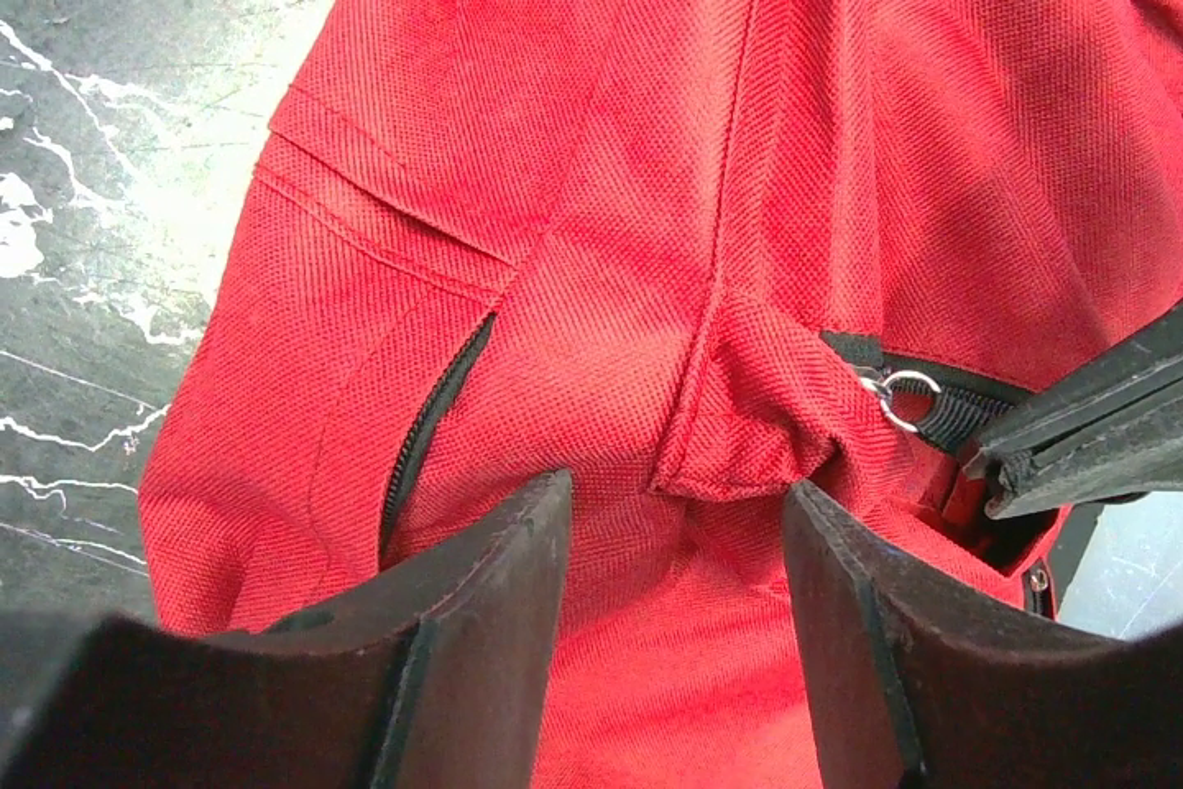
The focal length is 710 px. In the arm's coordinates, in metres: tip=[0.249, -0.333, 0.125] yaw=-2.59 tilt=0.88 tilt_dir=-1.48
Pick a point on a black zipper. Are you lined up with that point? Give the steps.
Black zipper: at (447, 390)
Spot straight below the gripper: (672, 486)
Error right in the image ≈ -0.043 m
Error up in the image ≈ 0.022 m
Image right, in the arm's axes = (cos(yaw), sin(yaw)) = (cos(-2.59), sin(-2.59)) = (-0.852, -0.524)
Image up, in the arm's axes = (-sin(yaw), cos(yaw)) = (0.524, -0.852)
Move = error right · image right + error up · image up = -0.043 · (-0.852, -0.524) + 0.022 · (0.524, -0.852) = (0.048, 0.004) m
New position = tip + move = (0.249, -0.333) + (0.048, 0.004) = (0.297, -0.329) m
Length of the move = √(0.048² + 0.004²) = 0.048 m
Lined up (within 0.02 m)? 0.048 ≥ 0.02, so no
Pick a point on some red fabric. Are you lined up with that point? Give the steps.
Red fabric: at (694, 181)
Spot straight below the gripper: (672, 486)
Error right in the image ≈ 0.002 m
Error up in the image ≈ 0.062 m
Image right, in the arm's axes = (cos(yaw), sin(yaw)) = (cos(-2.59), sin(-2.59)) = (-0.852, -0.524)
Image up, in the arm's axes = (-sin(yaw), cos(yaw)) = (0.524, -0.852)
Move = error right · image right + error up · image up = 0.002 · (-0.852, -0.524) + 0.062 · (0.524, -0.852) = (0.031, -0.054) m
New position = tip + move = (0.249, -0.333) + (0.031, -0.054) = (0.280, -0.387) m
Length of the move = √(0.031² + (-0.054)²) = 0.062 m
Lined up (within 0.02 m)? 0.062 ≥ 0.02, so no
